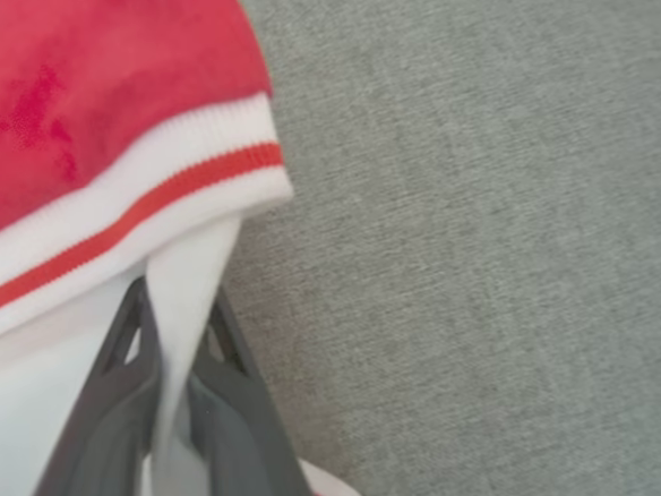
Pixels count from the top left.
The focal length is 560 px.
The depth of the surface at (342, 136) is 6 inches.
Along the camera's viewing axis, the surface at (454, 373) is 6 inches out.
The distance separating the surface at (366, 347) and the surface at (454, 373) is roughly 1 inch.
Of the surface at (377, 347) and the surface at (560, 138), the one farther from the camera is the surface at (560, 138).
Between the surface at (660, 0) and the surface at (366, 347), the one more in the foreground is the surface at (366, 347).
